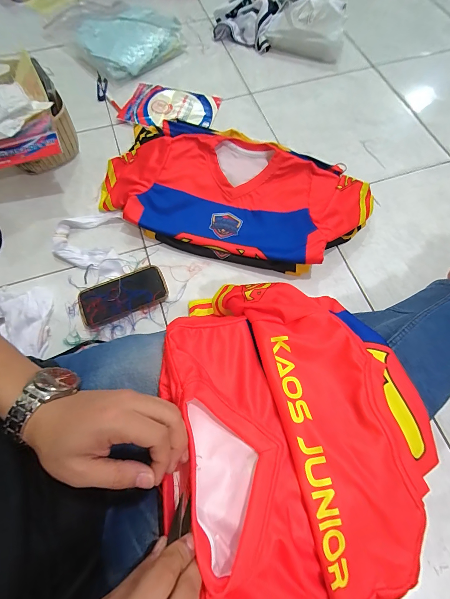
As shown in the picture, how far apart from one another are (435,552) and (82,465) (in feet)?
1.694

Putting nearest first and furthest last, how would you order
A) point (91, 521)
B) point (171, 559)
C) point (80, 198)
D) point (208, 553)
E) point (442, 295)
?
point (171, 559) → point (208, 553) → point (91, 521) → point (442, 295) → point (80, 198)

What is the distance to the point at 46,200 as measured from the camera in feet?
2.084

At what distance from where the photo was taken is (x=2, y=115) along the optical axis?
57.4cm

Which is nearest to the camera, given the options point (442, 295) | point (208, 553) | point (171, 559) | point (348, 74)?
point (171, 559)

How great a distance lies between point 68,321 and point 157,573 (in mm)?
455

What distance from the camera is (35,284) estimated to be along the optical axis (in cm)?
56.1

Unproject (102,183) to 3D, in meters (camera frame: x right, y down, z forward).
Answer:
(-0.286, -0.272, 0.651)

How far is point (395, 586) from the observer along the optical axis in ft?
0.932

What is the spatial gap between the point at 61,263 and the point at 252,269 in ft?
1.310

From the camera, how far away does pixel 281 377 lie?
337mm

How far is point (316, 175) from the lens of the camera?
0.572 m

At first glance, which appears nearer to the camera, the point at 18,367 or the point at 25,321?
the point at 18,367

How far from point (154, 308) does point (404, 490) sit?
45.6cm

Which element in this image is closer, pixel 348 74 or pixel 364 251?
pixel 364 251

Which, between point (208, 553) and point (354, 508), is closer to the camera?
point (208, 553)

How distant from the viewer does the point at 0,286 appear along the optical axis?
559mm

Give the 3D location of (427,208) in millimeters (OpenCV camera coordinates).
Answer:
(444, -200, 609)

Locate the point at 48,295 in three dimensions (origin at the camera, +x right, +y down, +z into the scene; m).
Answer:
(-0.351, -0.007, 0.554)

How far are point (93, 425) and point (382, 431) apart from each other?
28.1cm

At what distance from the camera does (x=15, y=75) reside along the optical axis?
61.4 centimetres

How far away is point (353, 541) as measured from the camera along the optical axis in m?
0.268

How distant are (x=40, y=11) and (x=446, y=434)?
1548 mm
